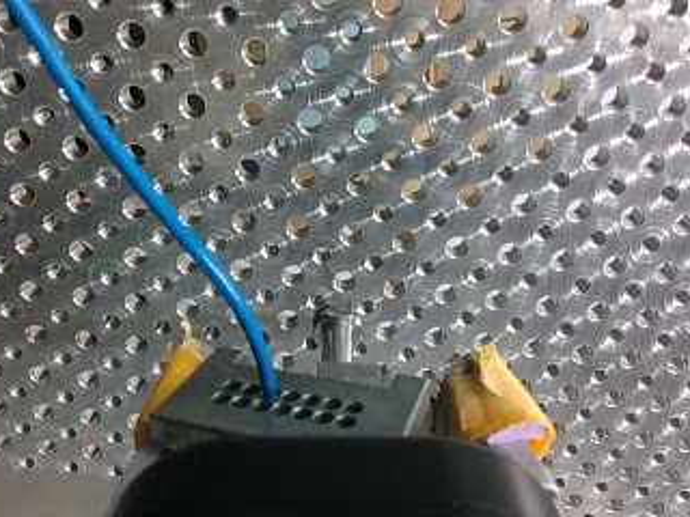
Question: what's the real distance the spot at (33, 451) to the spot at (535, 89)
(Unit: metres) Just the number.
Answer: 0.257

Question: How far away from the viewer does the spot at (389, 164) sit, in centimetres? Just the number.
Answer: 23.3

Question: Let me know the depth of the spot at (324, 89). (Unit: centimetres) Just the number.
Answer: 22.0

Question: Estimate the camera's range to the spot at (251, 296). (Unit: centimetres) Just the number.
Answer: 25.4

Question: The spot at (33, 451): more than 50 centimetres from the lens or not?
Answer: no

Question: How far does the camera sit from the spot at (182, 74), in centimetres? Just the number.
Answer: 21.7

